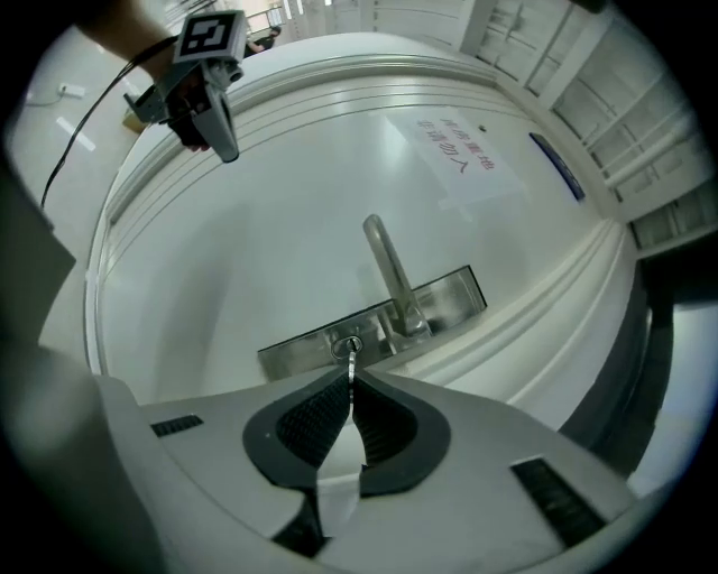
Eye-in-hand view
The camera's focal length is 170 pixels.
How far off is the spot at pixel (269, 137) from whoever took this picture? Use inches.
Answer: 11.7 inches
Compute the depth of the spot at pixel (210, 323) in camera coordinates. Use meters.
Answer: 0.224 meters
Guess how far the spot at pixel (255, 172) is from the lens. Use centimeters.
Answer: 27.5 centimeters
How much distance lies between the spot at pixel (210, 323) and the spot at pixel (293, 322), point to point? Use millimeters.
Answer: 154 millimeters
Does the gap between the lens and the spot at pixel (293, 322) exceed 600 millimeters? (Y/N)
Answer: N
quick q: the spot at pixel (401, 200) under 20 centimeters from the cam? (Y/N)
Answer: N
